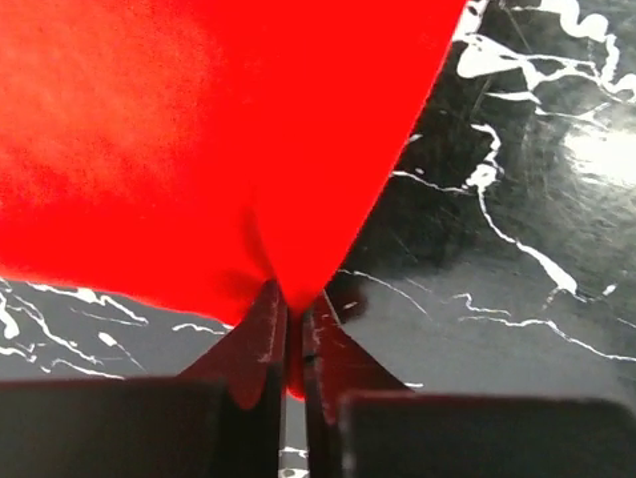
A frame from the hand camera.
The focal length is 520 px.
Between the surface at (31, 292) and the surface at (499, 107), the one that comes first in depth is the surface at (499, 107).
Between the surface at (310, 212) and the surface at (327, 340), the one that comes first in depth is the surface at (327, 340).
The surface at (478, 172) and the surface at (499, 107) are 1.6 cm apart.
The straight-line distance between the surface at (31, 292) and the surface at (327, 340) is 14.3 cm.
